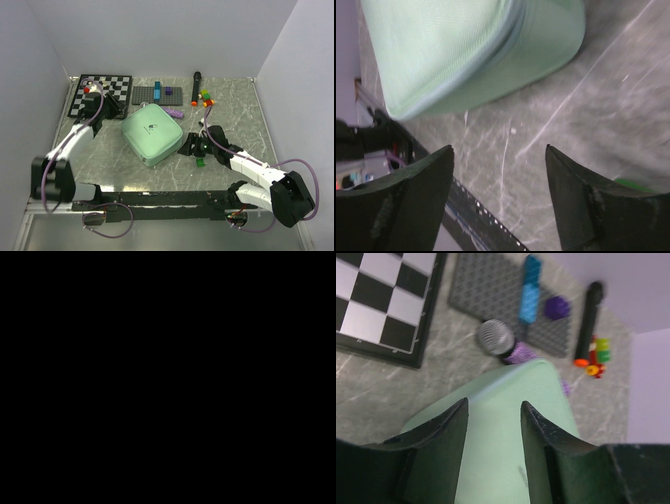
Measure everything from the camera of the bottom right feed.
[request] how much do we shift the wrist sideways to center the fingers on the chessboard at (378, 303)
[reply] I need to move sideways to line up with the chessboard at (378, 303), and the move is 136 millimetres to the left.
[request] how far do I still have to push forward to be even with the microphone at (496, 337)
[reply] The forward offset of the microphone at (496, 337) from the gripper's fingertips along the gripper's pointing direction is 162 millimetres.
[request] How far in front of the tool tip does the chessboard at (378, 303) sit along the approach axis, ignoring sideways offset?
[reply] To be level with the chessboard at (378, 303), the gripper must still advance 129 millimetres.
